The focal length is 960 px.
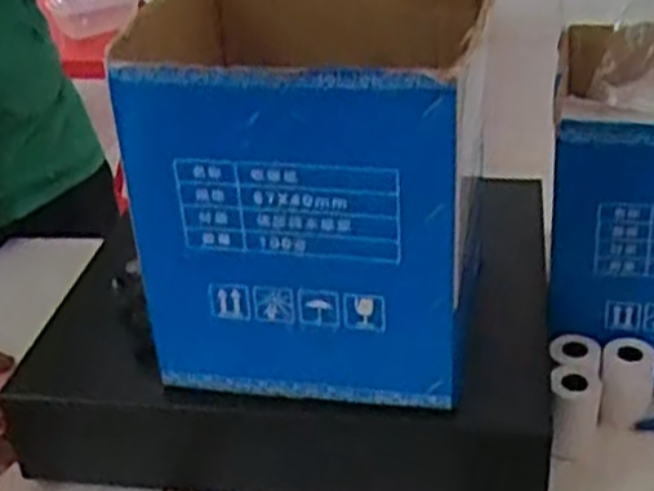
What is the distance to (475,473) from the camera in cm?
61.4

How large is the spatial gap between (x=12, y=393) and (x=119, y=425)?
0.249 ft

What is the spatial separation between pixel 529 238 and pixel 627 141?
0.149 metres

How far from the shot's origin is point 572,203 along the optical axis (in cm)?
69.7

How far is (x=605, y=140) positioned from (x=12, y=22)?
0.608 m

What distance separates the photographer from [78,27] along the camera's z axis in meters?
2.039

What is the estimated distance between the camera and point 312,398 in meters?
0.615

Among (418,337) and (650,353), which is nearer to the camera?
(418,337)

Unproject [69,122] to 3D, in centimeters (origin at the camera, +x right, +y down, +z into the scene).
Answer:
(-27.4, -13.1, 102.5)

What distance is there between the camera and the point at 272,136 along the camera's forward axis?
52.2 centimetres

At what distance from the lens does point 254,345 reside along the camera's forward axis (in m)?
0.605

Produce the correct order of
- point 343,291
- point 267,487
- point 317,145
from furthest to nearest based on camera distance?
point 267,487 → point 343,291 → point 317,145

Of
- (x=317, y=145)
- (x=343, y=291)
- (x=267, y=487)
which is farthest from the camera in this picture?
(x=267, y=487)

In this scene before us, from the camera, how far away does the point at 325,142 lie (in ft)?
1.689

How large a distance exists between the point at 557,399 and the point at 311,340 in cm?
19.4

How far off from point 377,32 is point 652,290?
0.269 metres

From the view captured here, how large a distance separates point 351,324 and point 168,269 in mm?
117

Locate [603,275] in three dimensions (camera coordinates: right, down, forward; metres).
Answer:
(0.199, 0.022, 0.688)

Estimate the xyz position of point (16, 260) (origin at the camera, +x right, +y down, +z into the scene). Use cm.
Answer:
(-29.9, 1.4, 93.0)

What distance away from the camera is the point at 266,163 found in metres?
0.534

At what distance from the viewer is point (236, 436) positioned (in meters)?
0.634

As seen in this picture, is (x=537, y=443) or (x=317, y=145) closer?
(x=317, y=145)

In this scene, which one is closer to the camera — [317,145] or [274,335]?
[317,145]
